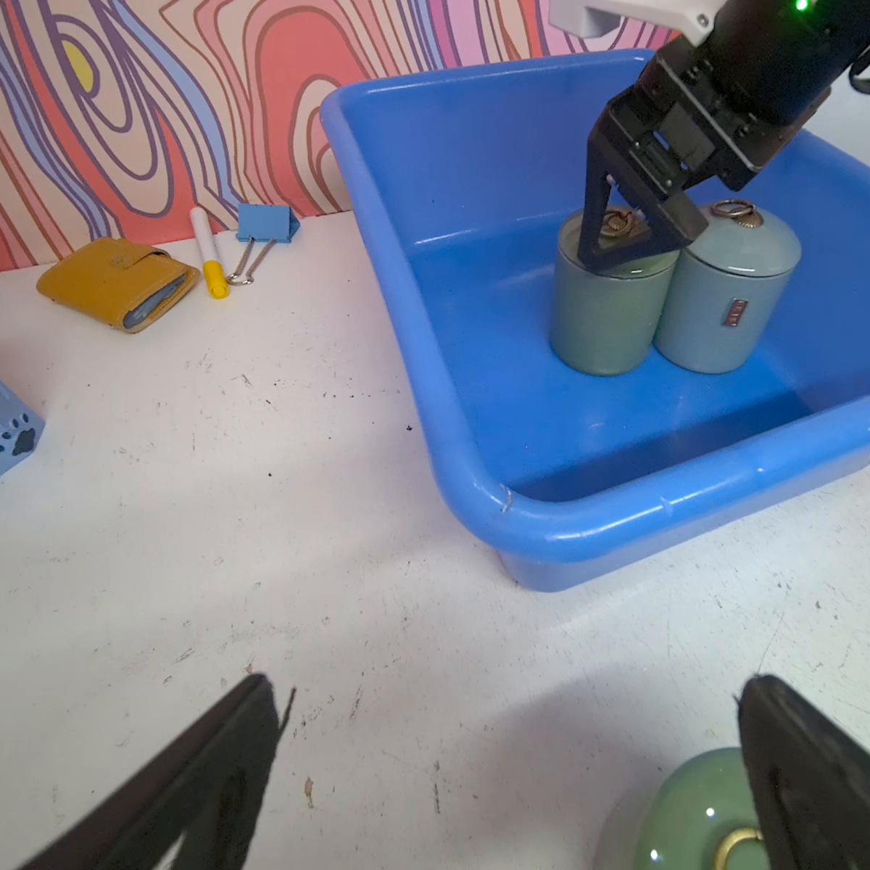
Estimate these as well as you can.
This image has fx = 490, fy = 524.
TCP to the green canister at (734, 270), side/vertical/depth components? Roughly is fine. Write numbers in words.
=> six inches to the right, one inch up, ten inches forward
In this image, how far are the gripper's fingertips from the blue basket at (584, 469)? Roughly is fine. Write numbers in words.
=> nine inches
